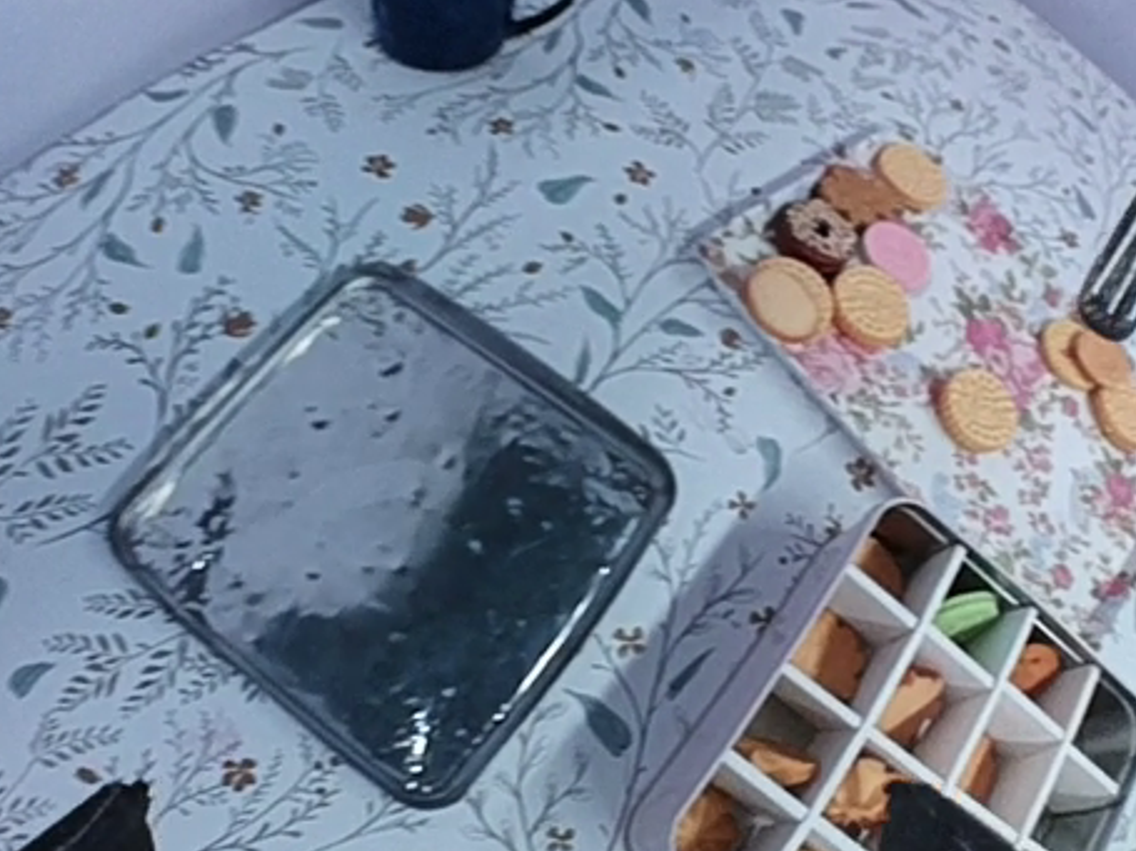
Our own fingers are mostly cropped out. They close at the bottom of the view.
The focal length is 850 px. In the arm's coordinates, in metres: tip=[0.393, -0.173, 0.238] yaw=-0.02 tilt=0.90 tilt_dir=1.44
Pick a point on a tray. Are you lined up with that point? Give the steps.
Tray: pixel (1067, 512)
Spot straight below the gripper: (435, 811)
Offset right in the image ~ 0.333 m
Offset up in the image ~ 0.127 m
Image right, in the arm's axes = (cos(yaw), sin(yaw)) = (cos(-0.02), sin(-0.02)) = (1.000, -0.020)
Image up, in the arm's axes = (-sin(yaw), cos(yaw)) = (0.020, 1.000)
Move = offset right * image right + offset up * image up = 0.333 * (1.000, -0.020) + 0.127 * (0.020, 1.000) = (0.336, 0.120) m
Goal = tip + move = (0.393, -0.173) + (0.336, 0.120) = (0.729, -0.053) m
Length of the move = sqrt(0.336**2 + 0.120**2) = 0.357 m
Lined up (within 0.02 m)? 0.357 >= 0.02, so no
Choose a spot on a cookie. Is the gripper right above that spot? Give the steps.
Cookie: pixel (785, 293)
Spot straight below the gripper: (435, 811)
Offset right in the image ~ 0.165 m
Offset up in the image ~ 0.235 m
Image right, in the arm's axes = (cos(yaw), sin(yaw)) = (cos(-0.02), sin(-0.02)) = (1.000, -0.020)
Image up, in the arm's axes = (-sin(yaw), cos(yaw)) = (0.020, 1.000)
Move = offset right * image right + offset up * image up = 0.165 * (1.000, -0.020) + 0.235 * (0.020, 1.000) = (0.170, 0.232) m
Goal = tip + move = (0.393, -0.173) + (0.170, 0.232) = (0.563, 0.059) m
Length of the move = sqrt(0.170**2 + 0.232**2) = 0.288 m
Lined up (within 0.02 m)? 0.288 >= 0.02, so no
